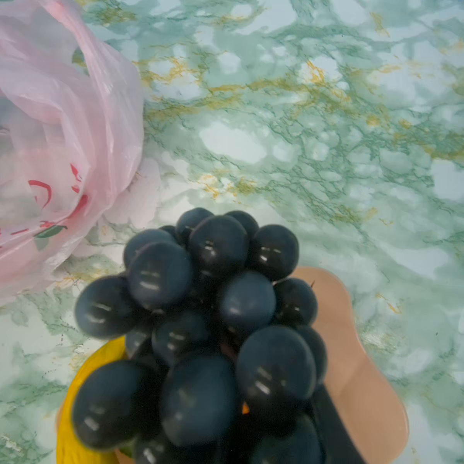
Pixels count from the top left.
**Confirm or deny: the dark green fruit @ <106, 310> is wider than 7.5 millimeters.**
Yep.

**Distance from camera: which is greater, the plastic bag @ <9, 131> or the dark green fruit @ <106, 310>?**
The plastic bag, it's more distant.

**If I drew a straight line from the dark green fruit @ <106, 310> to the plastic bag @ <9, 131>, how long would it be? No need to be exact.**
Roughly 17 inches in a straight line.

